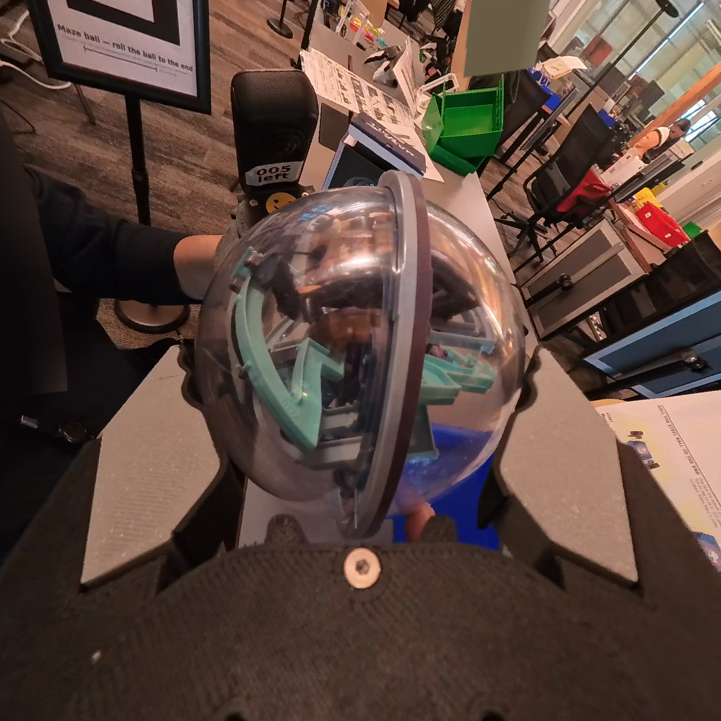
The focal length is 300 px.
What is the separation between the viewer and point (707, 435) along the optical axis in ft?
1.421

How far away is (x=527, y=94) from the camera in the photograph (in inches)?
73.27

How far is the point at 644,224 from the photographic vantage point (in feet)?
8.079

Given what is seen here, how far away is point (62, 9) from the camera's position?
462 mm

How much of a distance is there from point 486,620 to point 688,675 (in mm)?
28

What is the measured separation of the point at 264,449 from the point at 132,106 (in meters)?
0.866

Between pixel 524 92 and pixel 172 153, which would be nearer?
pixel 172 153

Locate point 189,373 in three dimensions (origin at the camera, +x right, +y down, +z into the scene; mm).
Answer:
(-58, 4, 103)

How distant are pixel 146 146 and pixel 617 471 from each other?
221.1cm

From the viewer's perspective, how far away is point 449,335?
0.106 metres

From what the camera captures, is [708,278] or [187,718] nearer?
[187,718]

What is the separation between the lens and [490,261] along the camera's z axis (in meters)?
0.125

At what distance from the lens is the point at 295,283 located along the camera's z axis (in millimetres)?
108

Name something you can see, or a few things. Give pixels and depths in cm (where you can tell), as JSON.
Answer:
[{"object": "dark sleeve", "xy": [97, 253], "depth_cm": 37.6}, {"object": "windows", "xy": [643, 50]}]

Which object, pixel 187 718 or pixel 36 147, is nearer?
pixel 187 718

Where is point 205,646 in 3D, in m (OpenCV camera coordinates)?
(-0.021, 0.039, 0.041)

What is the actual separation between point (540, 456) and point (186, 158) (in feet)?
7.164

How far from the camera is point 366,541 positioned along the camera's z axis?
431 millimetres
